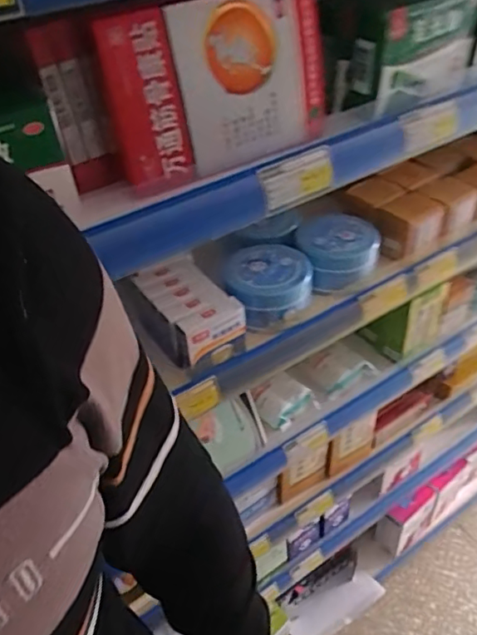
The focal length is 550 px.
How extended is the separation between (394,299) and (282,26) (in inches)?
13.66

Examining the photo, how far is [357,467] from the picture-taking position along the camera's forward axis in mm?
924

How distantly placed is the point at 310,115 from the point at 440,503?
101.0 cm

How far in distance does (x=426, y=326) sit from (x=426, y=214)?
7.30 inches

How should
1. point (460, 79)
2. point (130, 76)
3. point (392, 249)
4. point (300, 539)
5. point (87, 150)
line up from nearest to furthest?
point (130, 76), point (87, 150), point (460, 79), point (392, 249), point (300, 539)

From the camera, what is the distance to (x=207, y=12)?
38.5 cm

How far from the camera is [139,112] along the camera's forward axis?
39.7 cm

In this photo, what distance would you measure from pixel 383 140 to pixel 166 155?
0.684 feet

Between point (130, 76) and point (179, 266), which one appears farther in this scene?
point (179, 266)

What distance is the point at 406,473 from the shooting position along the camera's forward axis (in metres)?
1.086

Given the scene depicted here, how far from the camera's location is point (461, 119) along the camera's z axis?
0.556 metres

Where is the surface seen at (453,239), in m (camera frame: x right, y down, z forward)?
(0.276, -0.099, 0.716)

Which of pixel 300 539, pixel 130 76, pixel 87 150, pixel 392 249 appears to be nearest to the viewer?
pixel 130 76

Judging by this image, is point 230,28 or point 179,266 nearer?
point 230,28

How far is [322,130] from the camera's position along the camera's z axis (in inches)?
18.33

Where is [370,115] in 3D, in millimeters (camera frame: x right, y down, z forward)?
(115, -175, 490)

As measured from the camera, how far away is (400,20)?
452 mm

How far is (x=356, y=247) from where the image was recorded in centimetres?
61.1

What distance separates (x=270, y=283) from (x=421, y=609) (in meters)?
1.034

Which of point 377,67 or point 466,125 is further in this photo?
point 466,125

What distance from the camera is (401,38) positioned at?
473mm

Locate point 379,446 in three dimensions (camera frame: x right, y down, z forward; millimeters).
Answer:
(240, 220, 934)

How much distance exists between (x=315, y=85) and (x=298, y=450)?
45.9 centimetres
